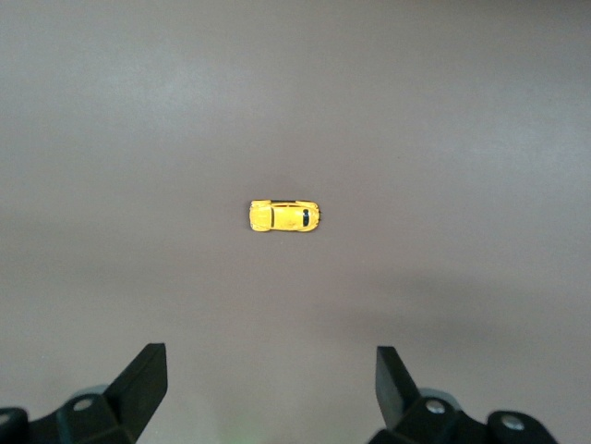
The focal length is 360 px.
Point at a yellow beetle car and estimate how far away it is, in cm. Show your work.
Position in the image: (284, 215)
Edges: (249, 215), (319, 215)
Span in pixels = 319 - 249 = 70 px
True span ~ 10.6 cm
Distance from the camera = focal length * true span / span in pixels = 360 * 10.6 / 70 = 54.5 cm
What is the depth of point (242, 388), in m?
0.618
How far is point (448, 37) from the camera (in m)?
0.509
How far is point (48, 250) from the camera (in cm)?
59.0
